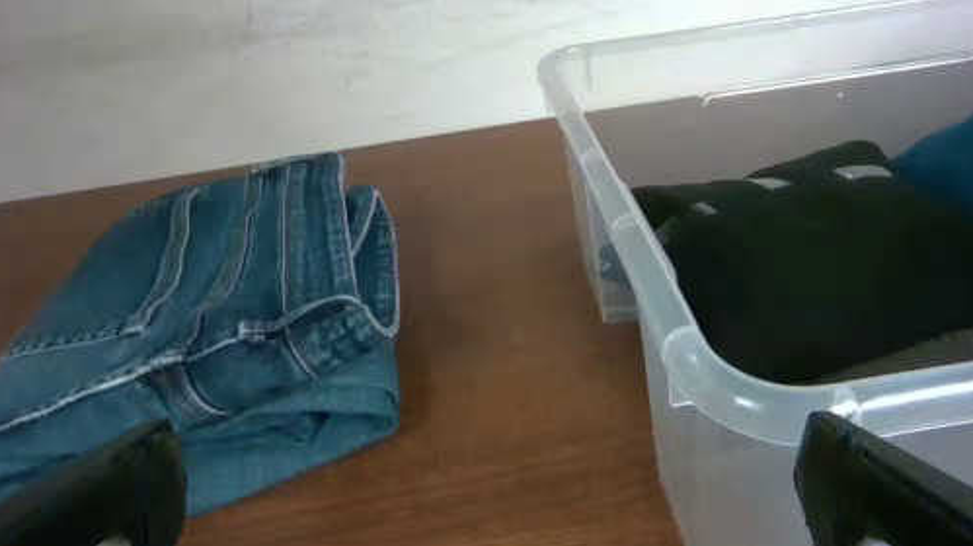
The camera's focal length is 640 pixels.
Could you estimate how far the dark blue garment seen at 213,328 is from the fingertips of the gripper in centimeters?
25.0
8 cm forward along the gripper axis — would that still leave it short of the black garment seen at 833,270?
Yes
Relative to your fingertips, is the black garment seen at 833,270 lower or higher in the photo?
Higher
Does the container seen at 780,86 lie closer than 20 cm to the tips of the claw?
No
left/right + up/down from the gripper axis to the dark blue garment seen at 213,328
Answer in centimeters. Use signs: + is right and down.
[-13.6, 10.7]
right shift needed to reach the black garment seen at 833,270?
Yes
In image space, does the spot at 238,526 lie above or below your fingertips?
Below
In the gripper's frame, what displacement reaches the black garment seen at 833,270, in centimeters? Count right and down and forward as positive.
[15.6, 7.4, 18.2]
